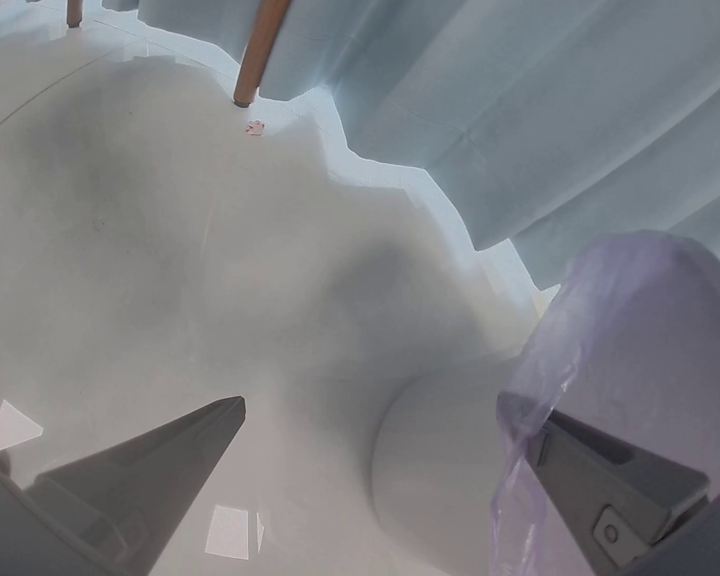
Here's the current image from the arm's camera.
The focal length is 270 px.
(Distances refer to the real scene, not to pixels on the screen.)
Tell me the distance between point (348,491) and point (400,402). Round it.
9 centimetres
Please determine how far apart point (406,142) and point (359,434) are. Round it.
33 centimetres
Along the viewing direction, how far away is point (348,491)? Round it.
18 centimetres
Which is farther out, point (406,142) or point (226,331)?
point (406,142)
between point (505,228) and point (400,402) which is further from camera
point (505,228)
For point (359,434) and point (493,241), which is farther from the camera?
point (493,241)
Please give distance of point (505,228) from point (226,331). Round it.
34 centimetres
